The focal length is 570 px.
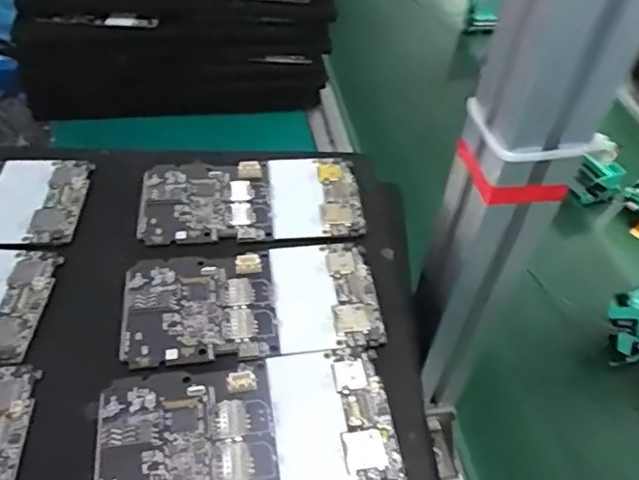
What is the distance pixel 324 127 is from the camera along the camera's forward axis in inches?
28.12

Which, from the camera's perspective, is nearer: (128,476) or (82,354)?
(128,476)

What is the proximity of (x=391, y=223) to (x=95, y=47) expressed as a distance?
0.41 meters

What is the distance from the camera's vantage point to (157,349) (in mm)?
277

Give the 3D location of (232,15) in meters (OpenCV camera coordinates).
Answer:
(-0.090, -0.234, 0.595)

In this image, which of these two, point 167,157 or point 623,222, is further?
point 623,222

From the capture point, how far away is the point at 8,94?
0.73m

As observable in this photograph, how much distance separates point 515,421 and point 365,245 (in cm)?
26.4

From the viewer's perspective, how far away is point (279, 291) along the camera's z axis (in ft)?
1.00

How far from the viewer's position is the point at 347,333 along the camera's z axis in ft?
0.95

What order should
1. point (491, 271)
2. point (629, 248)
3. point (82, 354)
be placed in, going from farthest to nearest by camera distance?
point (629, 248) → point (491, 271) → point (82, 354)

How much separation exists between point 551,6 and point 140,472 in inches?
9.60

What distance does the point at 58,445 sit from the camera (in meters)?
0.25

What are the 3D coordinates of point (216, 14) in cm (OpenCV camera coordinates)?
(-10.7, -23.6, 59.5)

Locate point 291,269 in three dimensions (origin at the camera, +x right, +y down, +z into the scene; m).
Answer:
(-0.015, 0.016, 0.314)

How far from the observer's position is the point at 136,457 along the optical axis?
24.4 cm

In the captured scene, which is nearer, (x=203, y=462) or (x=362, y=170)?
(x=203, y=462)

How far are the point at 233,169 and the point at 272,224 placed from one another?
0.05 metres

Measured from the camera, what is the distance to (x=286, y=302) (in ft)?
0.99

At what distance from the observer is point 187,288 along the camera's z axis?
301mm

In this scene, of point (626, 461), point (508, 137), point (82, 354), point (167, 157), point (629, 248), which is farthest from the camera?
point (629, 248)

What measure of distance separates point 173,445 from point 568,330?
39.1 centimetres

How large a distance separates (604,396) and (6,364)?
0.46 m
